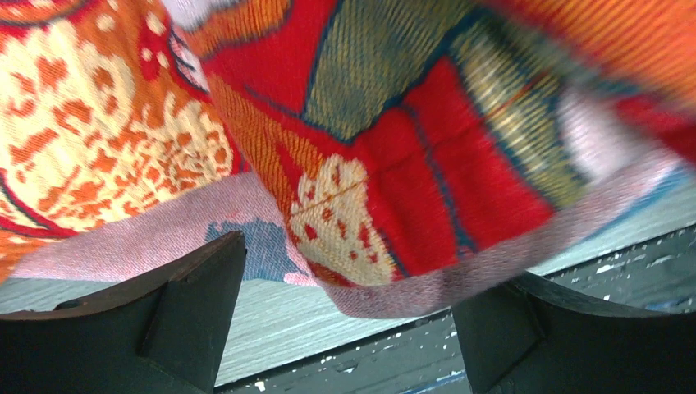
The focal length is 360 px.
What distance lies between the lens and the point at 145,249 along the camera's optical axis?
225mm

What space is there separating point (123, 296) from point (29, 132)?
0.480ft

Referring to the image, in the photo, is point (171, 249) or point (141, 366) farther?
point (171, 249)

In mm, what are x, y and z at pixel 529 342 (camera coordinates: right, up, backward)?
(41, -32, -79)

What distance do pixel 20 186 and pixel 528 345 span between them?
0.762 ft

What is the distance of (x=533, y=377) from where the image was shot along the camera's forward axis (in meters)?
0.078

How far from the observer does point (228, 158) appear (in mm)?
208

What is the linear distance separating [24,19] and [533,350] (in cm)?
23.0

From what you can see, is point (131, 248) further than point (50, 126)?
Yes

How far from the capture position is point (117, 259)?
22.5 centimetres

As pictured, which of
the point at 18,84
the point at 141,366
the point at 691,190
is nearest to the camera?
the point at 141,366

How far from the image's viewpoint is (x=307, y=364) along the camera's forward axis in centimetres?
27.5

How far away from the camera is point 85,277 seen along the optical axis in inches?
8.86

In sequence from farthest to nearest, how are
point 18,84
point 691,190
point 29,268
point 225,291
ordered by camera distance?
point 691,190, point 29,268, point 18,84, point 225,291

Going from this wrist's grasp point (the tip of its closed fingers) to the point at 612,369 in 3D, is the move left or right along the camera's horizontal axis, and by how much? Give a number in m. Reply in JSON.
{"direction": "right", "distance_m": 0.046}

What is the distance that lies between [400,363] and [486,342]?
202mm

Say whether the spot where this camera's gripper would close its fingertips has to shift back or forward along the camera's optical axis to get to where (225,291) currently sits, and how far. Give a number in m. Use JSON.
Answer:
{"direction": "back", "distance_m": 0.022}

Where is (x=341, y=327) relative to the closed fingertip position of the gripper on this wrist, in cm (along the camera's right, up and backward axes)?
(-0.3, -8.0, -11.9)

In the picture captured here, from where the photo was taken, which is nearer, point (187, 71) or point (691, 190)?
point (187, 71)

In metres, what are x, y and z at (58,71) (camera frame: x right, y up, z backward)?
(-0.136, 0.060, -0.165)

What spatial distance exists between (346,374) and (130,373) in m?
0.238

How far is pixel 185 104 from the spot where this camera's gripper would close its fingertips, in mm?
116

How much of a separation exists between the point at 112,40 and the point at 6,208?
0.339 feet

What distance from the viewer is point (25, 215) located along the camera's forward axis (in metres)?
0.186

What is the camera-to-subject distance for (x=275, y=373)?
10.80 inches

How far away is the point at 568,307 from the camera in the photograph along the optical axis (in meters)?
0.072

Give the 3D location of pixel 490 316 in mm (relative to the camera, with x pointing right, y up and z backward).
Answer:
(40, -33, -100)
